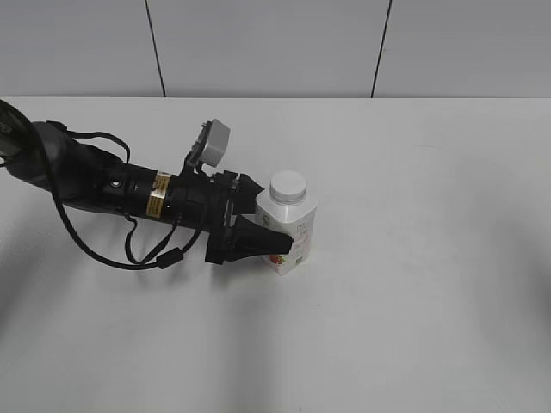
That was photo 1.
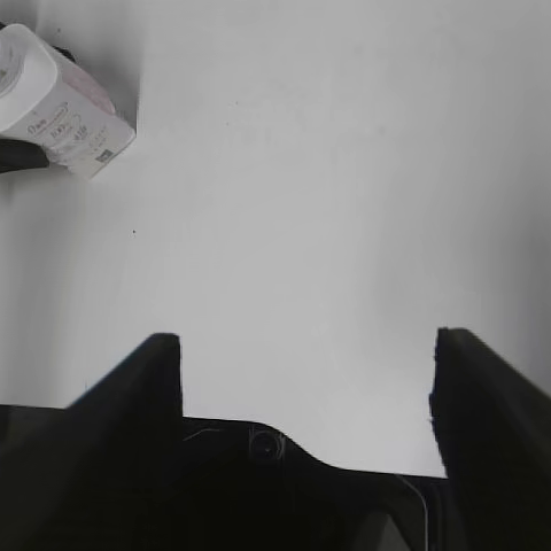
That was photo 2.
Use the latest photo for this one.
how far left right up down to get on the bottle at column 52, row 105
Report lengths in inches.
Left 5.7 in, then up 0.6 in
